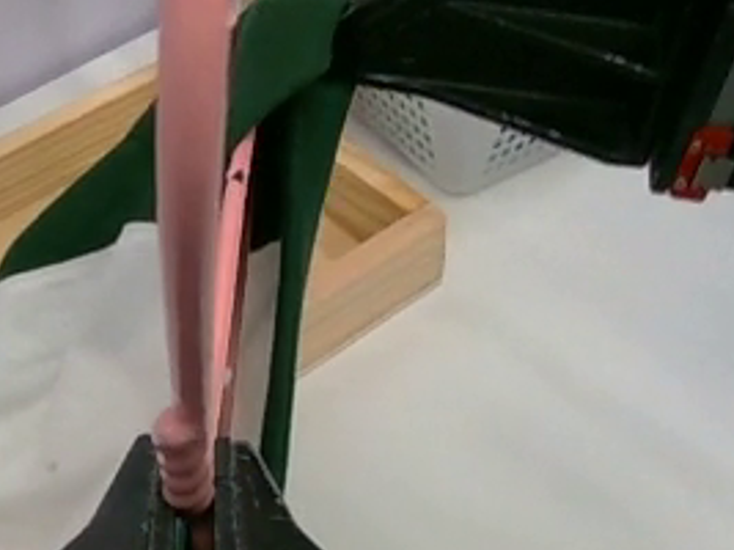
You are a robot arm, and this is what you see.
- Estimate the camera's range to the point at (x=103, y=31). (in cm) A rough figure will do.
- About 80 cm from the camera.
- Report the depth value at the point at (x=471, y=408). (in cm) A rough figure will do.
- 57 cm.
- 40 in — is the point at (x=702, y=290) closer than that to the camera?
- Yes.
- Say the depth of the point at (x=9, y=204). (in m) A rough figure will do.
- I'd estimate 0.66 m.
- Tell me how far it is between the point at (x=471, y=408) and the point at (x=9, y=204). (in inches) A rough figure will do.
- I'd say 12 in.
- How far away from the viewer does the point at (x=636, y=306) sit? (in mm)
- That's 625 mm.
